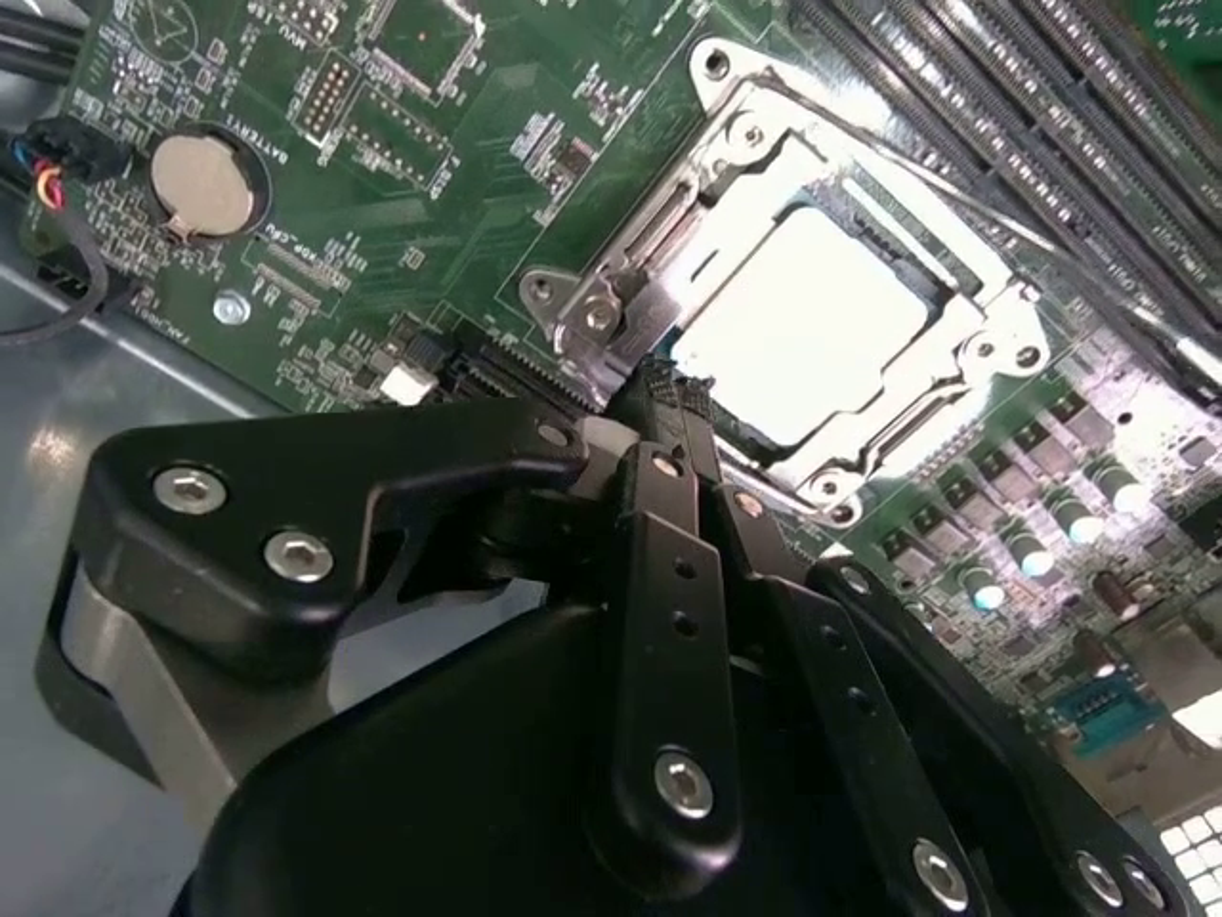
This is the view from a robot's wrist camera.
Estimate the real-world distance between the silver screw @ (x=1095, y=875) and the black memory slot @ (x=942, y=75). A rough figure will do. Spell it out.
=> Thirteen centimetres
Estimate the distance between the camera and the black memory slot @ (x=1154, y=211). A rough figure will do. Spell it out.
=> Fifteen centimetres
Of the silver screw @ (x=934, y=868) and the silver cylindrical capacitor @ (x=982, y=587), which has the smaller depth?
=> The silver screw
